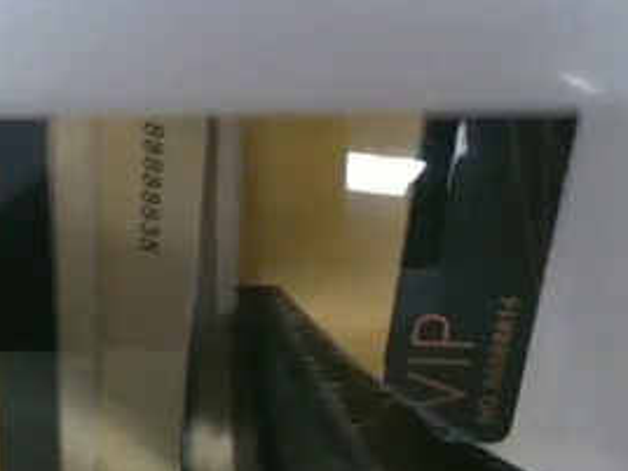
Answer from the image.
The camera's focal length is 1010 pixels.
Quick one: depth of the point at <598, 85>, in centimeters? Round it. It's roughly 8 cm from the lens.
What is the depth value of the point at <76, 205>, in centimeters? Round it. 12 cm or so.
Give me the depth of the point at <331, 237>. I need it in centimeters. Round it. 14 cm from the camera.
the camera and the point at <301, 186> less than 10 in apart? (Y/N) Y.
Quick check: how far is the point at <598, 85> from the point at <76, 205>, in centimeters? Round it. About 6 cm, straight-line.
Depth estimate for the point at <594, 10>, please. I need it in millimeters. Roughly 73 mm from the viewpoint.
